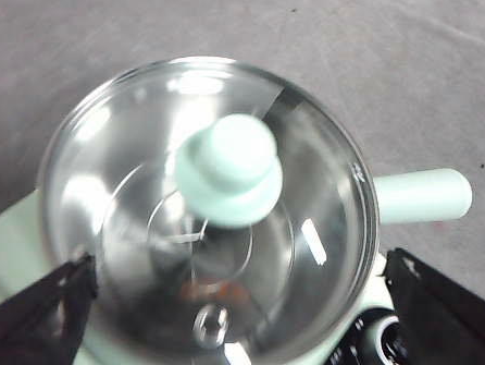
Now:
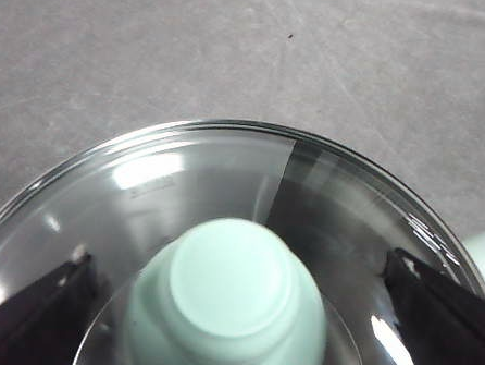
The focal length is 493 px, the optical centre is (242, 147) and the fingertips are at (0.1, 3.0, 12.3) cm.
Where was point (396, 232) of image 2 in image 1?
[332, 161]
